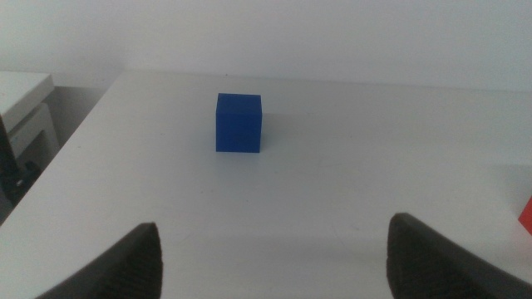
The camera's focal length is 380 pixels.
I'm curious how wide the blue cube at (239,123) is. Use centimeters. 5.0 cm or so.
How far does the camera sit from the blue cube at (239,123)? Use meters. Estimated at 0.414 m.
